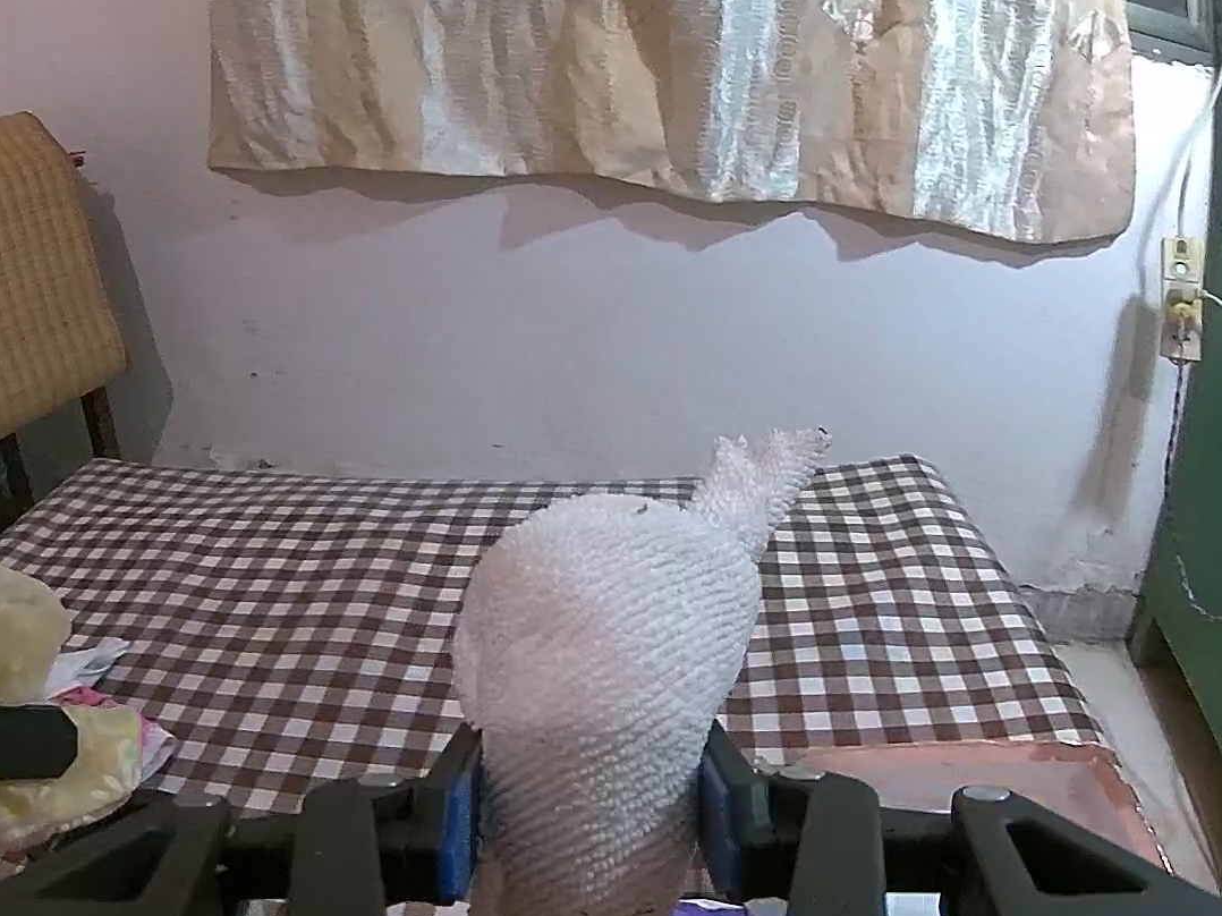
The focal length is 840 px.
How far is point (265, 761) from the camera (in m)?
0.443
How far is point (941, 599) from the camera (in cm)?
55.4
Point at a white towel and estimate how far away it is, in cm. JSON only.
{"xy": [605, 651], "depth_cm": 11.4}
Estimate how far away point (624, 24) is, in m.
0.930
